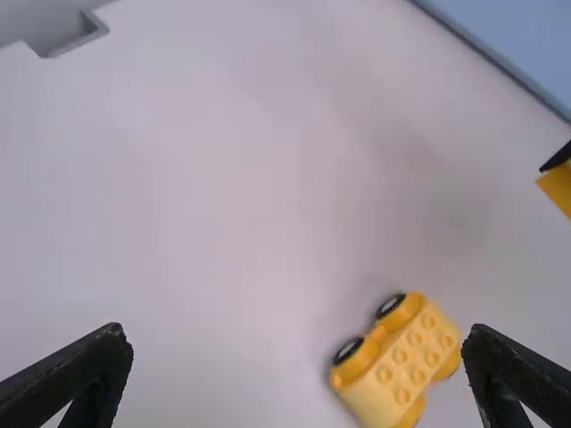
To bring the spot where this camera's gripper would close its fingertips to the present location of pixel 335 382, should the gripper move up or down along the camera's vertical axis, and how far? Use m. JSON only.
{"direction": "down", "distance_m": 0.074}

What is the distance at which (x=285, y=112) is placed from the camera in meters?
0.330

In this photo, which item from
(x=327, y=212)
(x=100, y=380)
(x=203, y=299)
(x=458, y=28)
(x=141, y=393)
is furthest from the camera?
(x=458, y=28)

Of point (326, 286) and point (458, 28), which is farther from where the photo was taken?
point (458, 28)

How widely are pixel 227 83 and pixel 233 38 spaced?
0.060 metres

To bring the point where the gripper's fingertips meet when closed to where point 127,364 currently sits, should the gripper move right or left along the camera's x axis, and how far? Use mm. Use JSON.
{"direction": "left", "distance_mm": 46}

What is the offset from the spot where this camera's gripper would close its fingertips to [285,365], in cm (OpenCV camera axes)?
(-0.6, 6.9, 14.8)

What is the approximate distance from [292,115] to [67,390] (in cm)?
29.5

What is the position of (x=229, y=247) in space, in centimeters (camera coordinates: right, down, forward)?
(-4.9, 2.3, 26.8)

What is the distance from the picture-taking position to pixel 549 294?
31.2cm

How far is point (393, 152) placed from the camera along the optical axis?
0.339 m

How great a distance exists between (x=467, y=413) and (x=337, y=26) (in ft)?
1.303

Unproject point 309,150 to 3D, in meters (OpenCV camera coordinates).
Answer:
(0.014, -0.061, 0.318)

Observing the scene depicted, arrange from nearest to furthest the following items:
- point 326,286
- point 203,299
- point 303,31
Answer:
point 203,299 → point 326,286 → point 303,31

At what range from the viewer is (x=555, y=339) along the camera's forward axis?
0.973 feet

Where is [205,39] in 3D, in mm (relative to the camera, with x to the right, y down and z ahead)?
(-88, -178, 346)

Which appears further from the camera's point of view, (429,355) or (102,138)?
(102,138)

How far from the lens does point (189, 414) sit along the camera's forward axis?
21.9 centimetres

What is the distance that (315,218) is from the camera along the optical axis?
29.2 cm

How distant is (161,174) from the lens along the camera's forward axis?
0.279 metres

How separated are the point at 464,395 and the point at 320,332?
12.0cm

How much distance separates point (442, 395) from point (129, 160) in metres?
0.302

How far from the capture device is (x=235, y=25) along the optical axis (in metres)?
0.362

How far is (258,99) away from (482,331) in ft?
0.956

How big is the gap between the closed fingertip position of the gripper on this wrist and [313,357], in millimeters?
169

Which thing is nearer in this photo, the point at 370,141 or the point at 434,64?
the point at 370,141

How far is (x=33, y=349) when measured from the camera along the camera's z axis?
21.6cm
